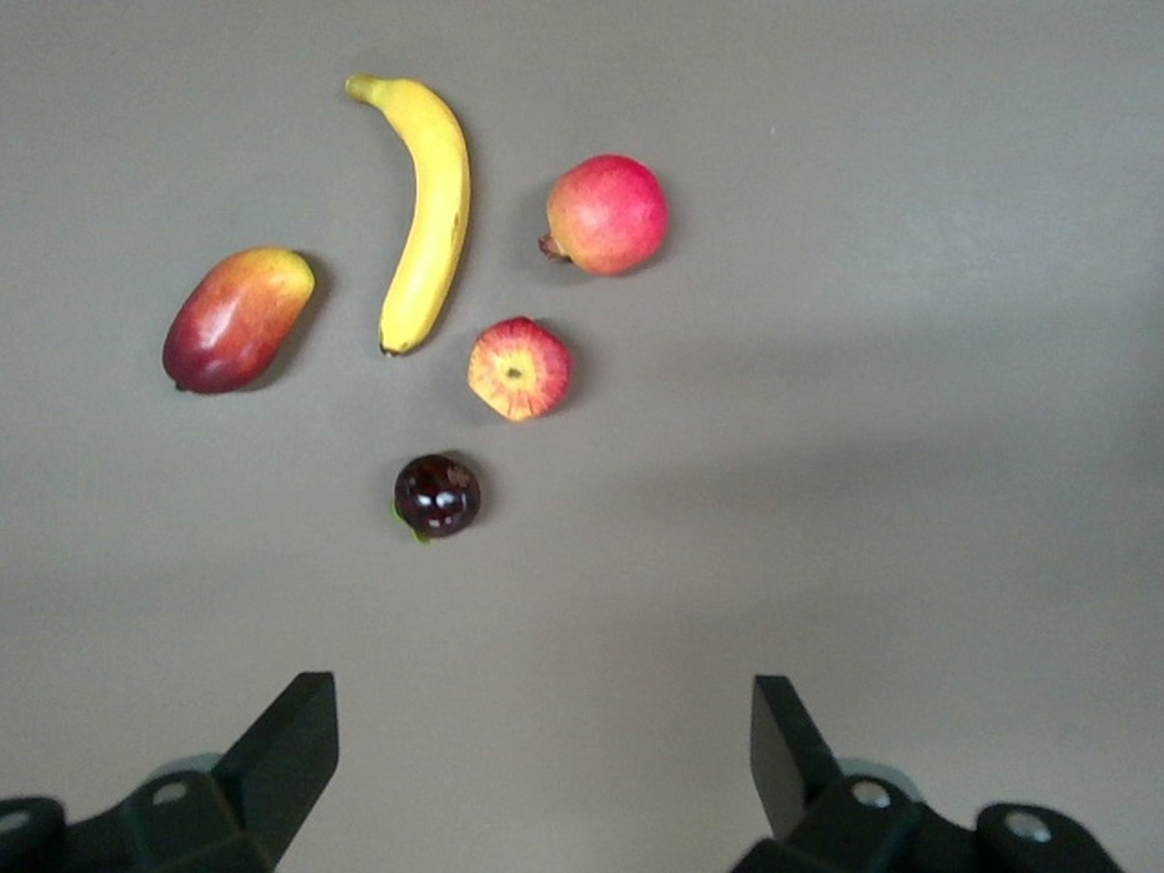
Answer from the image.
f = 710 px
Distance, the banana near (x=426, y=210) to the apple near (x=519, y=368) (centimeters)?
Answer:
Straight-line distance, the banana near (x=426, y=210) to the apple near (x=519, y=368): 12.4 cm.
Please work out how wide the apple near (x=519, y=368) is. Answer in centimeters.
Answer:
In reality, the apple near (x=519, y=368) is 6.6 cm wide.
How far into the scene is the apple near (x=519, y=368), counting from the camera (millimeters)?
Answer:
The apple near (x=519, y=368) is at a depth of 457 mm.
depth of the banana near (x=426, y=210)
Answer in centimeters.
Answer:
The range from the camera to the banana near (x=426, y=210) is 46.8 cm.
